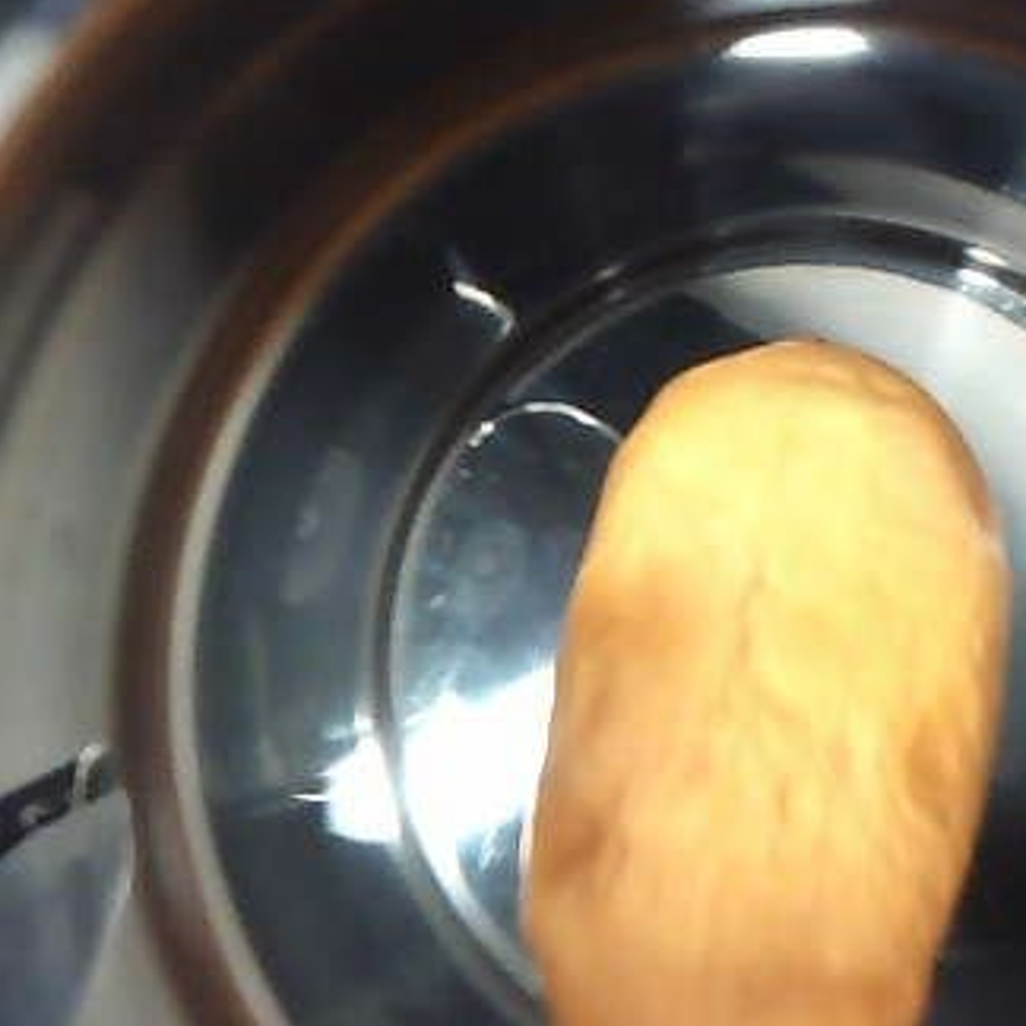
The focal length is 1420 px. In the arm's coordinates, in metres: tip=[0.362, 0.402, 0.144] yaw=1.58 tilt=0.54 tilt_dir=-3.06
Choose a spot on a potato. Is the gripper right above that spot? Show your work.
Potato: at (774, 742)
Spot straight below the gripper: (638, 786)
Offset right in the picture ≈ 0.014 m
Offset up in the picture ≈ 0.005 m
Picture right, in the arm's axes = (cos(yaw), sin(yaw)) = (cos(1.58), sin(1.58)) = (-0.009, 1.000)
Picture up, in the arm's axes = (-sin(yaw), cos(yaw)) = (-1.000, -0.009)
Move = offset right * picture right + offset up * picture up = 0.014 * (-0.009, 1.000) + 0.005 * (-1.000, -0.009) = (-0.005, 0.014) m
Goal = tip + move = (0.362, 0.402) + (-0.005, 0.014) = (0.357, 0.416) m
Length of the move = sqrt((-0.005)^2 + 0.014^2) = 0.015 m
Lined up (within 0.02 m)? 0.015 < 0.02, so yes
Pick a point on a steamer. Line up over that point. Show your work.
Steamer: at (11, 232)
Spot straight below the gripper: (638, 786)
Offset right in the picture ≈ -0.063 m
Offset up in the picture ≈ 0.055 m
Picture right, in the arm's axes = (cos(yaw), sin(yaw)) = (cos(1.58), sin(1.58)) = (-0.009, 1.000)
Picture up, in the arm's axes = (-sin(yaw), cos(yaw)) = (-1.000, -0.009)
Move = offset right * picture right + offset up * picture up = -0.063 * (-0.009, 1.000) + 0.055 * (-1.000, -0.009) = (-0.054, -0.063) m
Goal = tip + move = (0.362, 0.402) + (-0.054, -0.063) = (0.308, 0.339) m
Length of the move = sqrt((-0.054)^2 + (-0.063)^2) = 0.083 m
Lined up before the move (within 0.02 m)? 0.083 >= 0.02, so no
